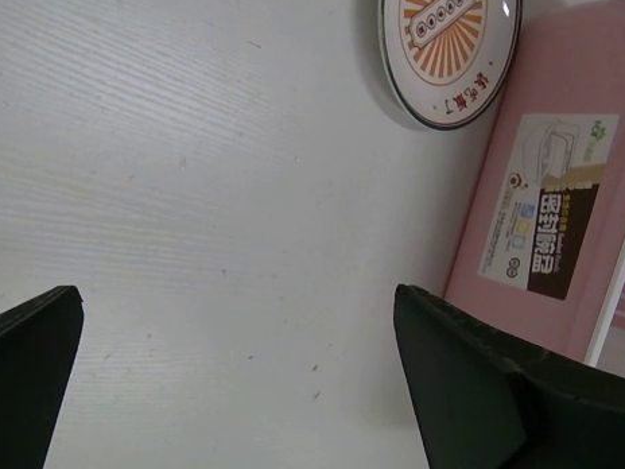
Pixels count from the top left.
Q1. What size is the printed label along its longest edge? Tell me briefly.
A1. I'd guess 14.8 centimeters.

Q2. is the printed label thinner than 4 centimeters across
(yes/no)
A2. no

